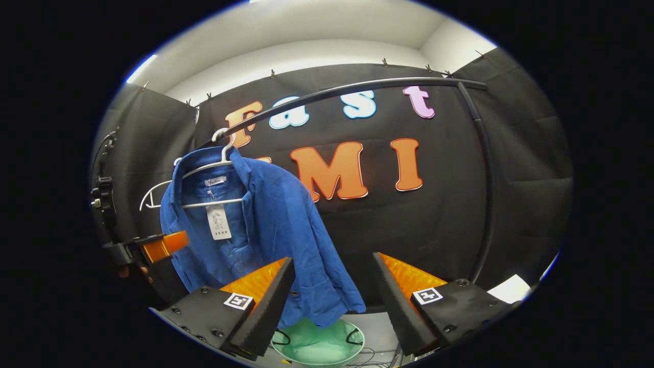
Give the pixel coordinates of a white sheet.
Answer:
(508, 289)

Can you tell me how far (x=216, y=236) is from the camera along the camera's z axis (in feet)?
1.06

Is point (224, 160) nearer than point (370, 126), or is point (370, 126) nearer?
point (224, 160)

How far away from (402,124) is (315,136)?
0.51 meters

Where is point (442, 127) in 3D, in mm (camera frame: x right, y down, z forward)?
(743, -445, 808)

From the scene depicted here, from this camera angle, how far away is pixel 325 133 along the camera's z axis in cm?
83.4

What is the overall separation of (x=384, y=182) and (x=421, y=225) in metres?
0.37

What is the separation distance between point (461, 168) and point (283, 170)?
106.6 centimetres

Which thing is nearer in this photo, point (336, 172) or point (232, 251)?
point (232, 251)

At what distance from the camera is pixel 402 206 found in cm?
82.3

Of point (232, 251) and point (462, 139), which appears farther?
point (462, 139)

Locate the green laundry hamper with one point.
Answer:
[318,342]

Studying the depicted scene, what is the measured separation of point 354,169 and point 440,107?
839 millimetres

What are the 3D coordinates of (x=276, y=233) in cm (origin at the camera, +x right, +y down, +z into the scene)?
(-13.4, 13.2, 38.9)

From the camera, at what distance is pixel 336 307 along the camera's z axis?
421 mm

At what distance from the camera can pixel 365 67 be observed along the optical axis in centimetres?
84.1

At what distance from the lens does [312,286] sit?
0.38m

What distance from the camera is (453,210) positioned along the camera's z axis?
80.7 cm

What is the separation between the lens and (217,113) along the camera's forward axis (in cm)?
82.3
